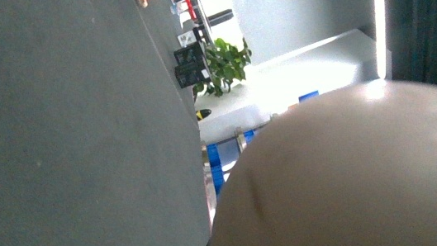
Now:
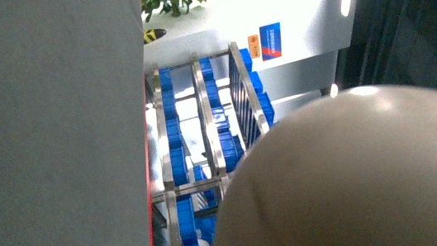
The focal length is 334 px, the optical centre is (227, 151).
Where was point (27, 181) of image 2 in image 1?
out of view
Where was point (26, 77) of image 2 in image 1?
[130, 212]
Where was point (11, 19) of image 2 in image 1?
[118, 167]
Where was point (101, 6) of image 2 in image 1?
[168, 121]
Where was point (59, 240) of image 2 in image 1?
out of view
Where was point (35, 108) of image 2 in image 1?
[137, 237]
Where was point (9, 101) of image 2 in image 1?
[123, 239]
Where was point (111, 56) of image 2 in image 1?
[179, 163]
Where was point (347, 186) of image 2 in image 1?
on the gripper
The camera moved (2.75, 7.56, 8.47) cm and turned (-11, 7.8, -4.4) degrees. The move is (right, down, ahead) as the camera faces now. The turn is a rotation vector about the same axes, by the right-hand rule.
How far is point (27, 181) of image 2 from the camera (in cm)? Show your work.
Match in image 1: out of view, so can't triangulate
Depth: about 35.4 cm
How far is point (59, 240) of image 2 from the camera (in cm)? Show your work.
Match in image 1: out of view, so can't triangulate
Depth: about 38.5 cm
